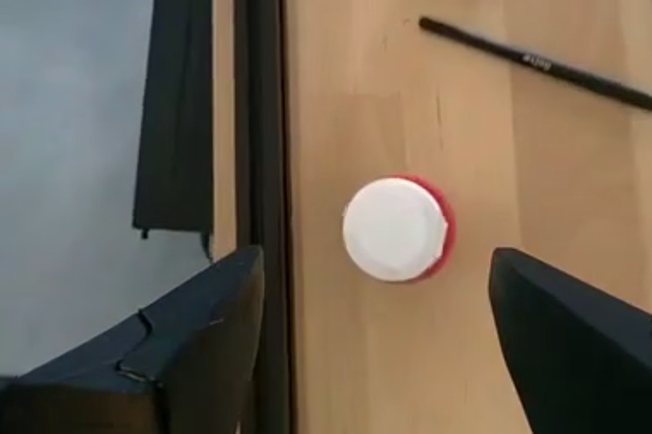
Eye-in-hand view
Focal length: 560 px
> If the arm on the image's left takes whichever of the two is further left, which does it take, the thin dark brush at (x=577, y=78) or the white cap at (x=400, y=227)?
the white cap
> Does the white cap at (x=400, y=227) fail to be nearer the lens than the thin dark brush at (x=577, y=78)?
no
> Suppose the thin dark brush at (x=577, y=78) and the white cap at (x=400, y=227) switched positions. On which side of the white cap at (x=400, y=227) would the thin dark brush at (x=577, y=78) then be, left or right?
left
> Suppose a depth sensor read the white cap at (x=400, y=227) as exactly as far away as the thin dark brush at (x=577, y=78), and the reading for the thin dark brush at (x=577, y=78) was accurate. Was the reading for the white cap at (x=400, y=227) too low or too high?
too high
